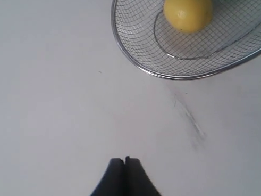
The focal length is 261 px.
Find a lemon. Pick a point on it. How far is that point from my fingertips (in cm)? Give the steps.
Where the fingertips would meet: at (124, 177), depth ≈ 12.0 cm
Lemon: at (188, 11), depth ≈ 33.7 cm
Forward = object depth - fingertip depth = 33.7 - 12.0 = 21.7 cm
Right of the fingertips ≈ 8.5 cm
Down from the fingertips ≈ -15.5 cm
Straight-line distance = √(forward² + right² + down²) = √(21.7² + 8.5² + (-15.5)²) = 28.0 cm
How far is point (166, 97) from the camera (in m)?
0.380
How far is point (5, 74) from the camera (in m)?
0.463
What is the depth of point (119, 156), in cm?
37.7
